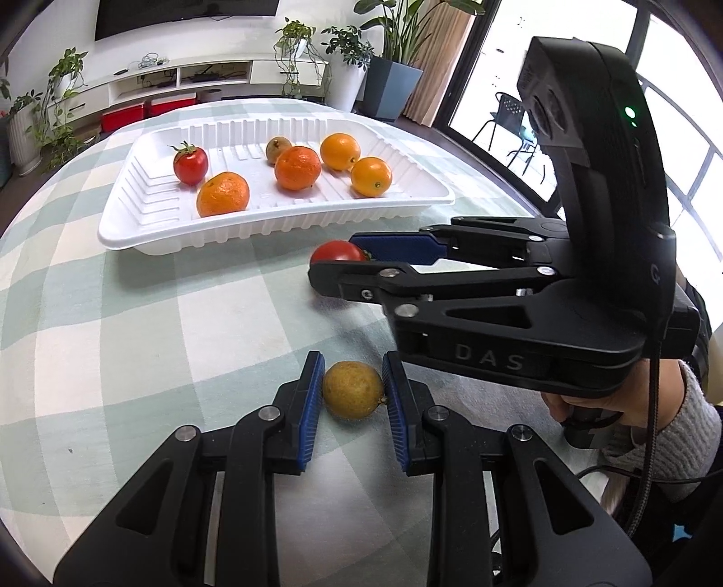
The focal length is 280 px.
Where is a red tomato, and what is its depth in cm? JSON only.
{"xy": [335, 249], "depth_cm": 15.1}
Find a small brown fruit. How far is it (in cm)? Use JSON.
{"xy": [352, 388], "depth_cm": 10.3}
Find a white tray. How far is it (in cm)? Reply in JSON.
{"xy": [149, 212], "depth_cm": 16.8}
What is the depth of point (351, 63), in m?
1.68
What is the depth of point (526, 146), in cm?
212.9
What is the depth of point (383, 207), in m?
0.20
